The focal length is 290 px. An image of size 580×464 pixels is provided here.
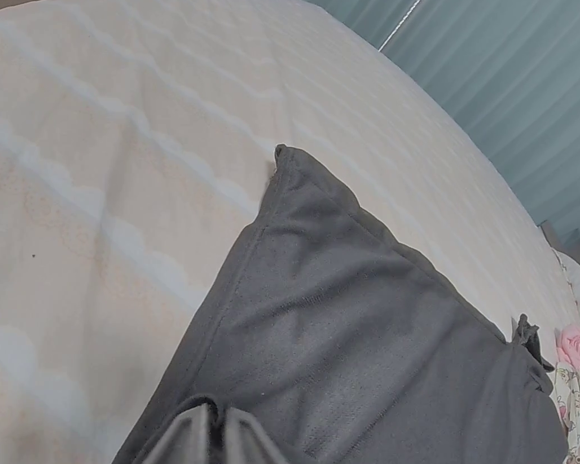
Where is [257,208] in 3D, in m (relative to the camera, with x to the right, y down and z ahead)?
(-0.022, -0.016, 0.200)

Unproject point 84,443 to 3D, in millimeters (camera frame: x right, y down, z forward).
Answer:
(-75, 82, 76)

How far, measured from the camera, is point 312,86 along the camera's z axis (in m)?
0.398

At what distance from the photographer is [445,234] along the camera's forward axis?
1.215 ft

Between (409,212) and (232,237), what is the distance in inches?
9.27

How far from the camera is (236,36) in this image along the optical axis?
0.377 metres

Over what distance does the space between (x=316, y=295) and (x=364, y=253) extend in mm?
65

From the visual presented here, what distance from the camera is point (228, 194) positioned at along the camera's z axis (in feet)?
0.630

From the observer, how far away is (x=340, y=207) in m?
0.225

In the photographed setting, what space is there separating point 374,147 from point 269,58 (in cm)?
17.9

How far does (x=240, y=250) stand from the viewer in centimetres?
16.7

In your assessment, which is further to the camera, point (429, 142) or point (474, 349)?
point (429, 142)

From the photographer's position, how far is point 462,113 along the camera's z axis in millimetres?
1371

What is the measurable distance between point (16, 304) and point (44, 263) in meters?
0.023

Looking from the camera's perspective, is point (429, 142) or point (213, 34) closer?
point (213, 34)

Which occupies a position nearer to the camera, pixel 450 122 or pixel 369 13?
pixel 450 122

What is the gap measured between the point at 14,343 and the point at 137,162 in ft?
0.410

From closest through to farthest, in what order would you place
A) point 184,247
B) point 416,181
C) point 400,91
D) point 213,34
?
point 184,247 < point 213,34 < point 416,181 < point 400,91

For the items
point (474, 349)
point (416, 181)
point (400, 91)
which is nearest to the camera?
point (474, 349)

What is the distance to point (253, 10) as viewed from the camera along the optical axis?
1.677 feet

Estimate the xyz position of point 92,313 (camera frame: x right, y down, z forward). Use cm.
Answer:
(-8.5, 3.5, 10.5)

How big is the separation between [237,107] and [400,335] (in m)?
0.236

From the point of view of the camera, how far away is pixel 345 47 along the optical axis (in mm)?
729
